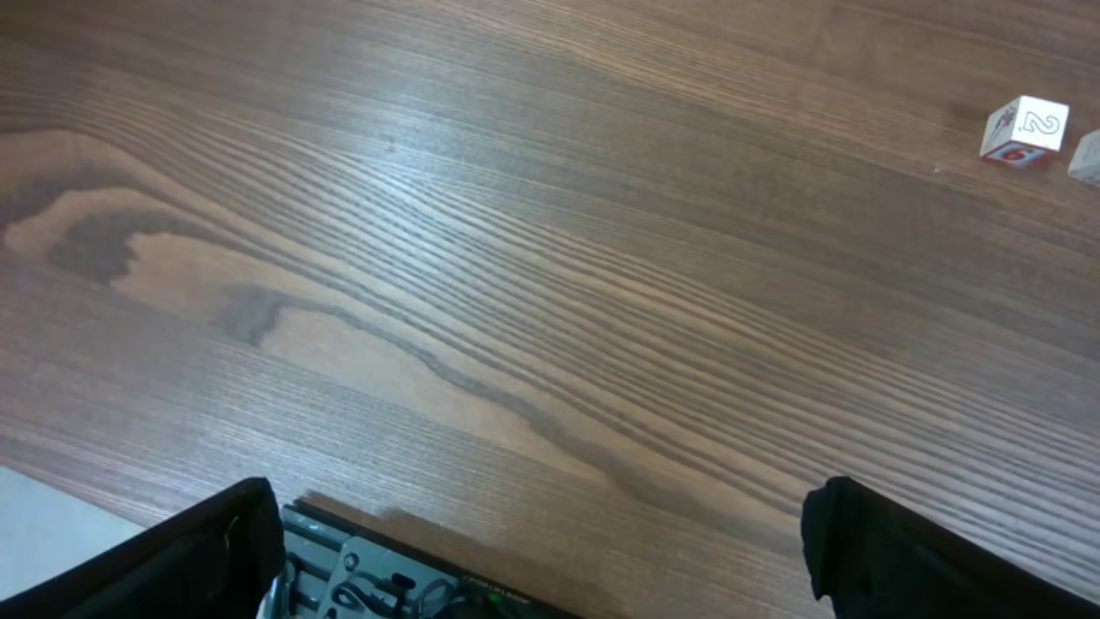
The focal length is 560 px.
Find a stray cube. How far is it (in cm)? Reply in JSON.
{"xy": [1025, 128], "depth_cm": 34.3}
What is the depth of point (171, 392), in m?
0.397
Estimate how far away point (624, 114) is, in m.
0.393
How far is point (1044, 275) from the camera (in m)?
0.363
